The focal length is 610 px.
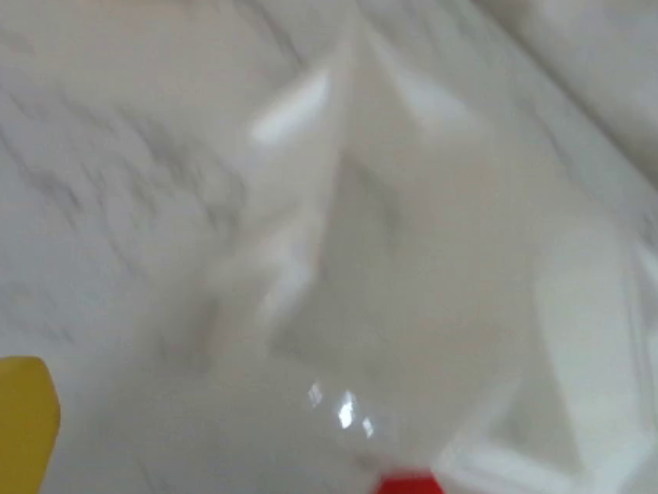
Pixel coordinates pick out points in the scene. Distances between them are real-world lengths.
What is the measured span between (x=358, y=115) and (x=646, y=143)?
483mm

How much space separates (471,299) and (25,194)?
268 millimetres

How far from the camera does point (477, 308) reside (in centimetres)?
39.5

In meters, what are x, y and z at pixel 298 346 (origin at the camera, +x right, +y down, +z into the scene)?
(-0.015, 0.047, 0.297)

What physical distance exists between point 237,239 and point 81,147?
8.1 cm

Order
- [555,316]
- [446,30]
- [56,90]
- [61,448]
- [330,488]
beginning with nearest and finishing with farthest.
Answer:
1. [61,448]
2. [56,90]
3. [330,488]
4. [555,316]
5. [446,30]

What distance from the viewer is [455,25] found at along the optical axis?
1.669 feet

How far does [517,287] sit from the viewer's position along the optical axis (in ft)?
1.418

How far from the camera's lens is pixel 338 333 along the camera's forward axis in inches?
12.44

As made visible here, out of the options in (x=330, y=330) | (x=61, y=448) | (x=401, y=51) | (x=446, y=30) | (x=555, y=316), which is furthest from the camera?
(x=446, y=30)

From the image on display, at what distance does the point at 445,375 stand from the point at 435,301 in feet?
0.260

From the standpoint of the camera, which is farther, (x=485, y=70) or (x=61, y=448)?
(x=485, y=70)

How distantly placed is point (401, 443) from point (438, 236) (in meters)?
0.134

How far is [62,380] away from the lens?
0.747ft

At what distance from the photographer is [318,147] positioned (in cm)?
25.8

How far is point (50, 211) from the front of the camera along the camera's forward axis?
0.243 m

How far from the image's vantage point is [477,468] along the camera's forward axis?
30.3 centimetres

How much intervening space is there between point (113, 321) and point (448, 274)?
215 millimetres

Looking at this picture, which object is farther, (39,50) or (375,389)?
(375,389)

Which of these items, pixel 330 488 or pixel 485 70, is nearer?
pixel 330 488

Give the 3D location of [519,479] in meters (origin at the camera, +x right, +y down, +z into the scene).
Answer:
(0.100, 0.122, 0.322)

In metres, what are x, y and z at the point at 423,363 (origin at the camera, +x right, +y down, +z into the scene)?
(0.048, 0.059, 0.311)

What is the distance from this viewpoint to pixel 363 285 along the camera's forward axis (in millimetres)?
338
